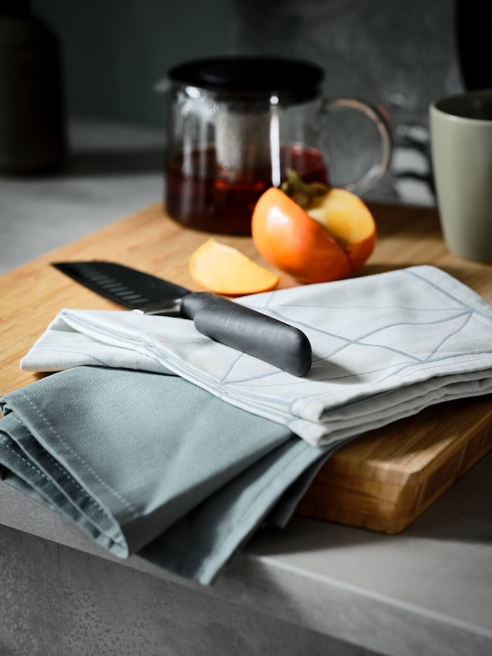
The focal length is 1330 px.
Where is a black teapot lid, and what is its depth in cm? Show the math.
Position in the image: (251, 75)
Edges: (169, 72), (323, 77)
Size in pixels = √((323 - 169)² + (77 - 72)²) = 154 px
Real size ≈ 11.3 cm
Distance = focal length × real size / size in pixels = 1330 × 11.3 / 154 = 97.6 cm
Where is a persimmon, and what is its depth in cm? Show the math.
Position in the image: (312, 230)
Edges: (253, 216), (373, 245)
Size in pixels = √((373 - 253)² + (245 - 216)²) = 123 px
Real size ≈ 8.2 cm
Distance = focal length × real size / size in pixels = 1330 × 8.2 / 123 = 88.7 cm
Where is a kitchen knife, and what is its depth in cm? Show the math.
Position in the image: (200, 310)
Edges: (52, 263), (311, 357)
Size in pixels = √((311 - 52)² + (357 - 263)²) = 276 px
Real size ≈ 15.7 cm
Distance = focal length × real size / size in pixels = 1330 × 15.7 / 276 = 75.7 cm
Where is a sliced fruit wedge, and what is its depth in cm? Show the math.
Position in the image: (229, 271)
Edges: (189, 258), (276, 285)
Size in pixels = √((276 - 189)² + (285 - 258)²) = 91 px
Real size ≈ 6.0 cm
Distance = focal length × real size / size in pixels = 1330 × 6.0 / 91 = 87.7 cm
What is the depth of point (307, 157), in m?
0.992
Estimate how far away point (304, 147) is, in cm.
99.4
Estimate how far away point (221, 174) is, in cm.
96.3
